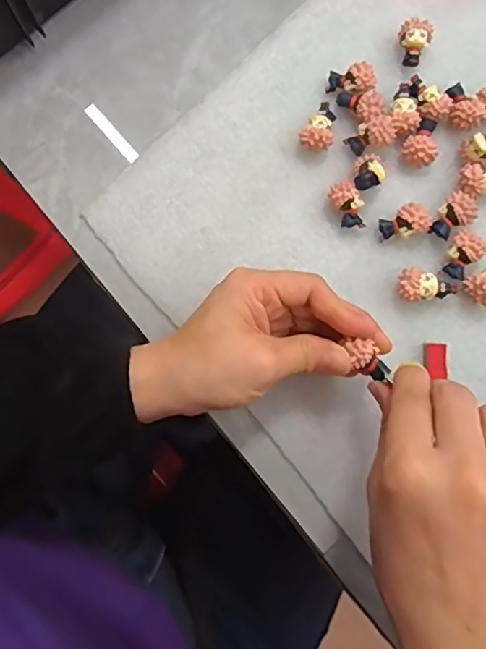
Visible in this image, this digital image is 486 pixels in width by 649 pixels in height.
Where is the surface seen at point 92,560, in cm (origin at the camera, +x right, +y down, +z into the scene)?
(-9.2, 13.8, 36.6)

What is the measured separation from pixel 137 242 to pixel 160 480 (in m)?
0.323

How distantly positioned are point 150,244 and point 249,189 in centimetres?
7.2

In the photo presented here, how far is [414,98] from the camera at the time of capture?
35.4 centimetres

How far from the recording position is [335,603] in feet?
1.821

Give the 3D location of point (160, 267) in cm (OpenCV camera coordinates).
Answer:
(-5.2, -3.7, 34.8)

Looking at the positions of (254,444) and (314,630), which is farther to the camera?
(314,630)

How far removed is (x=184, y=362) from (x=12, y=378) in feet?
0.289

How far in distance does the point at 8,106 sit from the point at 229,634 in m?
0.425

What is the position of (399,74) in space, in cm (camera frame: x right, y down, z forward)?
(10.5, -16.8, 36.5)

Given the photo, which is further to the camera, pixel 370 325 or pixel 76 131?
pixel 76 131

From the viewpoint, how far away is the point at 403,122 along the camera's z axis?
0.348 meters

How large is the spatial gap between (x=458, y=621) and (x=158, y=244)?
232 millimetres

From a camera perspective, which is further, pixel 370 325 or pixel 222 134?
pixel 222 134

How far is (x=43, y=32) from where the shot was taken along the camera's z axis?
0.351 meters

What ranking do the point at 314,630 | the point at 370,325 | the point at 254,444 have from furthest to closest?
1. the point at 314,630
2. the point at 254,444
3. the point at 370,325

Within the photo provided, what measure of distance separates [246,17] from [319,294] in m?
0.215

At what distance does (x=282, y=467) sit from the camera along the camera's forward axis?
1.144ft

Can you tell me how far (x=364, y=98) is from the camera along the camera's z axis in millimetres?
347

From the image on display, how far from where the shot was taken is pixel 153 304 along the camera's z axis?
349 millimetres

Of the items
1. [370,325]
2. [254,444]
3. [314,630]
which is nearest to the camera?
[370,325]

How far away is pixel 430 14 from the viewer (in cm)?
37.1

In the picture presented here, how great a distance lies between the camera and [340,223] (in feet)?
1.152
